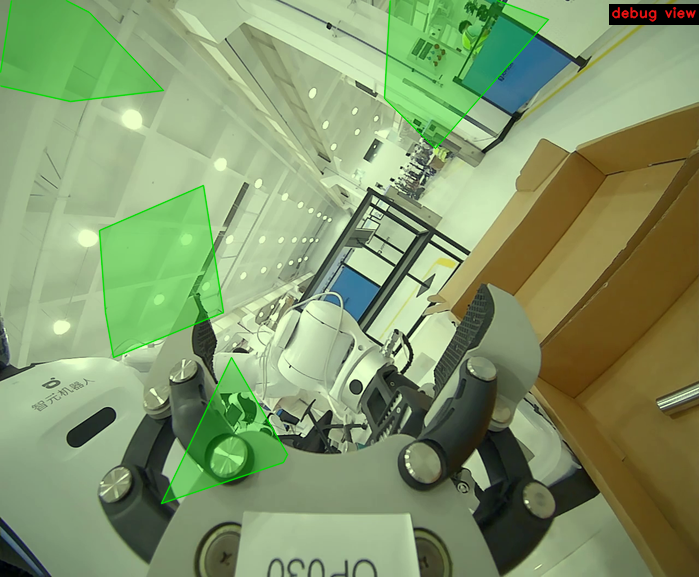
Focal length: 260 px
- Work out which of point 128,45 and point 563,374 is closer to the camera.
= point 563,374
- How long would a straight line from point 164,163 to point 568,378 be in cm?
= 396.6
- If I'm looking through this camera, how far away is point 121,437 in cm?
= 32.4
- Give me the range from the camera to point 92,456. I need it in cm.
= 28.2
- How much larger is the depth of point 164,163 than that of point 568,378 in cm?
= 280.0
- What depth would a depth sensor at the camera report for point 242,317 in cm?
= 521.3
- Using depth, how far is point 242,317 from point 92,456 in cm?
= 532.2
